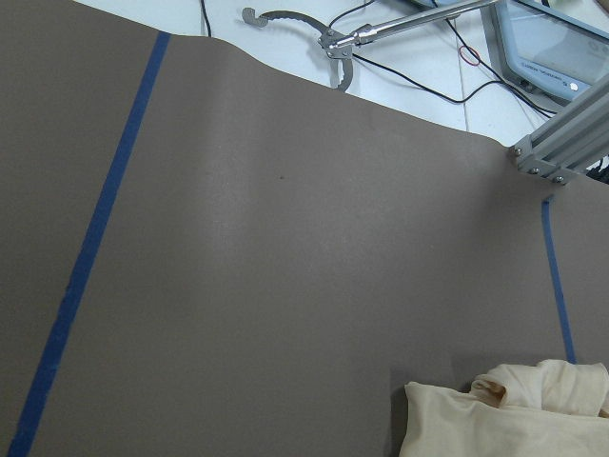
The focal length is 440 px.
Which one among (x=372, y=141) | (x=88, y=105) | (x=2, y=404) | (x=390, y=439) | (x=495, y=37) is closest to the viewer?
(x=2, y=404)

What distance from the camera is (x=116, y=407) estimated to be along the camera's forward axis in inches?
9.98

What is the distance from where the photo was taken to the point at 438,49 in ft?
2.296

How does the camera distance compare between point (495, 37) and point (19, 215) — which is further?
point (495, 37)

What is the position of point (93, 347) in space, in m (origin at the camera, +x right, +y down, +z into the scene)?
(-0.126, 0.070, 0.263)

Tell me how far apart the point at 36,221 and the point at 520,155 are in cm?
44.0

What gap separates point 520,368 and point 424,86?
0.441 metres

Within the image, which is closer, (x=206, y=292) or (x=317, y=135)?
(x=206, y=292)

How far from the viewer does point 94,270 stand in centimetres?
28.2

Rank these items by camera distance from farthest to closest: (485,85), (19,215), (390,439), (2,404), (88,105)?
(485,85) > (88,105) > (390,439) > (19,215) > (2,404)

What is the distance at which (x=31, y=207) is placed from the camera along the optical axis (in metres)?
0.286

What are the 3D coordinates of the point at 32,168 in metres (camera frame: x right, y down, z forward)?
(-0.183, -0.042, 0.297)

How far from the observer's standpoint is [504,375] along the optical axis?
1.113ft

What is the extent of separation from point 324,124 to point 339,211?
8.9cm

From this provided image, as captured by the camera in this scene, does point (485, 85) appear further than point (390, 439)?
Yes

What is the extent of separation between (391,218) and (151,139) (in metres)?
0.206

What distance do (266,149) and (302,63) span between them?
0.851ft

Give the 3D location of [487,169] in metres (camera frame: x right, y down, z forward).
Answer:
(0.187, -0.062, 0.452)

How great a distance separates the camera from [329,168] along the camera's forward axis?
38.4 cm

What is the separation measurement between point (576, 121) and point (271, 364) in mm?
347

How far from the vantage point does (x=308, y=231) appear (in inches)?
13.76

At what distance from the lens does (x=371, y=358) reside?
1.055 ft

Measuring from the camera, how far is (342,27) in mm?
639
